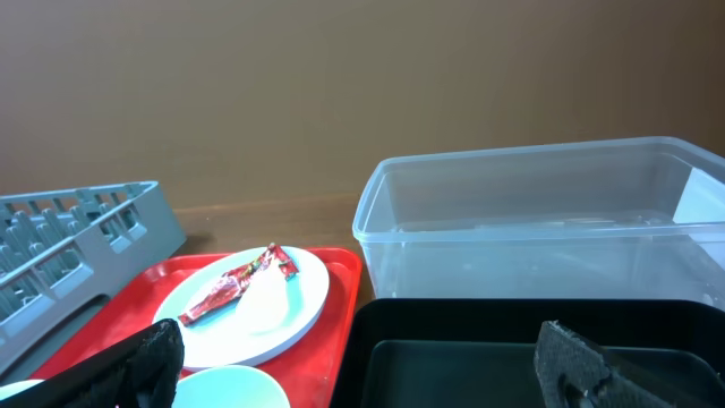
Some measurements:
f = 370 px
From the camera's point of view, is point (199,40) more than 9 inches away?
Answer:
Yep.
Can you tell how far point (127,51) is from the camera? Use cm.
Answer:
~59.5 centimetres.
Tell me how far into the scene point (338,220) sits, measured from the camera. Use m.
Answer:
~0.561 metres.
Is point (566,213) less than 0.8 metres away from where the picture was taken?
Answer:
Yep.
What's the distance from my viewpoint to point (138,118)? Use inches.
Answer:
~25.5 inches.
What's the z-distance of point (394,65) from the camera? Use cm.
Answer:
~55.4 centimetres.
